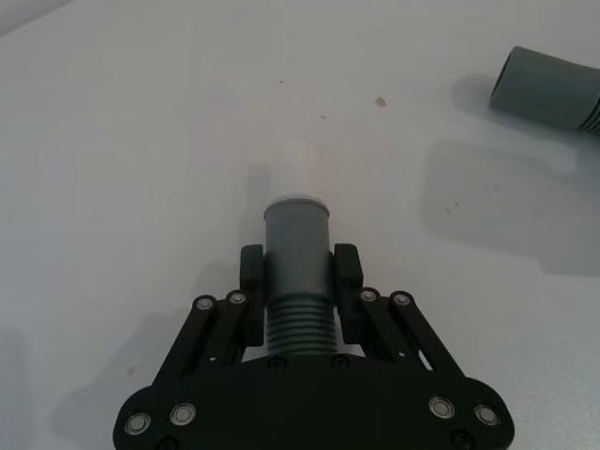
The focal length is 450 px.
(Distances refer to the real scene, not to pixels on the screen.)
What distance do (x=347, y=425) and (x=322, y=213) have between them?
0.09 m

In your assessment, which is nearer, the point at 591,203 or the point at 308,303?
the point at 308,303

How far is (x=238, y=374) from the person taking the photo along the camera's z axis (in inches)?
4.40

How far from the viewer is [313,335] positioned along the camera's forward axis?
0.481 ft

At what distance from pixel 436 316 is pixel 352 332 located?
44mm

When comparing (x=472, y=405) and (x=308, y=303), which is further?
(x=308, y=303)

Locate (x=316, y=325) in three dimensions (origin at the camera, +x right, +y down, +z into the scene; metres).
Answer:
(0.005, 0.033, 0.149)

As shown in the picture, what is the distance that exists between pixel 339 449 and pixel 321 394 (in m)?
0.01

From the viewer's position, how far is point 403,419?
9.8cm

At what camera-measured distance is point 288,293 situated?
0.15 meters

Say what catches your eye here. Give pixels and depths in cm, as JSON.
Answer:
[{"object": "short dark grey ribbed tube", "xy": [296, 232], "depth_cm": 16.4}]

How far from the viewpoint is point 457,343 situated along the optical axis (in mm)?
170

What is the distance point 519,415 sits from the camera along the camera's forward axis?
0.16 metres

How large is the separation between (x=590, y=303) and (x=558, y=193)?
53 mm

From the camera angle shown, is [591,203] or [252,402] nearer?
[252,402]

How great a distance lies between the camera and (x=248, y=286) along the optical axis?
0.499ft

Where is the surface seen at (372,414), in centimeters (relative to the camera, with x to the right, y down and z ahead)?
(1.6, 4.1, 9.9)

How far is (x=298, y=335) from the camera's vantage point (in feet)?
0.48
